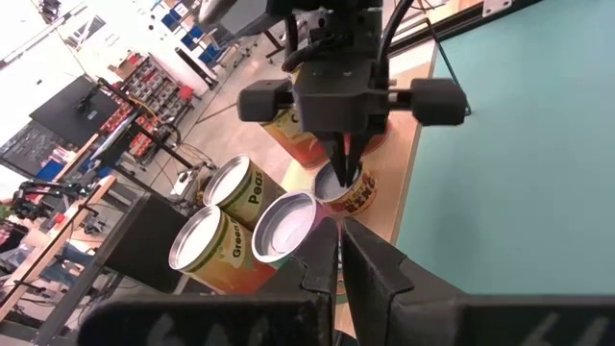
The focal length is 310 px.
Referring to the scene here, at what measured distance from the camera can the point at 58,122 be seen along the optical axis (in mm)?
2618

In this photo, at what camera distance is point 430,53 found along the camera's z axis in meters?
0.415

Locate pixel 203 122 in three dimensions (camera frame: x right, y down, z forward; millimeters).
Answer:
(-1715, -856, 4977)

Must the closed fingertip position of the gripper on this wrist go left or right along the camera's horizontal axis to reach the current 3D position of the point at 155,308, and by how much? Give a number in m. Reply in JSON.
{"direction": "left", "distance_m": 0.028}

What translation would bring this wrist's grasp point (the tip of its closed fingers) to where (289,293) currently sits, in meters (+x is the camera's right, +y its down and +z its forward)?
(-0.014, 0.003, -0.052)

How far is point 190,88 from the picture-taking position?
5.522 m

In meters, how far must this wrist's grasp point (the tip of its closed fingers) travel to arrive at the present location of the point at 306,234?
0.113

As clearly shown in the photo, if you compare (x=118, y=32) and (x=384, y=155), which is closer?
(x=384, y=155)

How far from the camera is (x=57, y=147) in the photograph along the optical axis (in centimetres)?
309.9

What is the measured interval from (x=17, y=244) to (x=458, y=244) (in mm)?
3327

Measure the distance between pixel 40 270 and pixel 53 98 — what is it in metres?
1.400

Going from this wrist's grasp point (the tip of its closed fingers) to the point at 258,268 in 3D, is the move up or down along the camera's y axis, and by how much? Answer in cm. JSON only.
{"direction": "down", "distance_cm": 6.9}

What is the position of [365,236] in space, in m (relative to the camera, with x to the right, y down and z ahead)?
(0.015, 0.017, 0.087)

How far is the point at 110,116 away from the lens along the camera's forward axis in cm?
290.5

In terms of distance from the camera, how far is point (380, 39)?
231mm

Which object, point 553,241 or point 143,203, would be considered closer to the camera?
point 553,241

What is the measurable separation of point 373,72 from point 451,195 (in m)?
0.288

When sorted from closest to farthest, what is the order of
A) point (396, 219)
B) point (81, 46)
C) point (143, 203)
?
point (396, 219) < point (143, 203) < point (81, 46)

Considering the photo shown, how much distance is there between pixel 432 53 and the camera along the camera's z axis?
0.411m

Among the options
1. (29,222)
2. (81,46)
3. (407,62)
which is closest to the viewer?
(407,62)

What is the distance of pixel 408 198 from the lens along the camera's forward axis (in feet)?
1.565

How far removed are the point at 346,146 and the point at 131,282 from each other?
290.9 cm

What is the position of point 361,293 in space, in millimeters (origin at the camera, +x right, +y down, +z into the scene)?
(13, 29, 76)

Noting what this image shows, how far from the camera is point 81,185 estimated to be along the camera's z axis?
8.864 ft

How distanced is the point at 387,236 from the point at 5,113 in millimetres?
4923

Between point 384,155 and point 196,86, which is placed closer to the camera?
point 384,155

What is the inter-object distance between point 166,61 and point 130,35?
0.629 metres
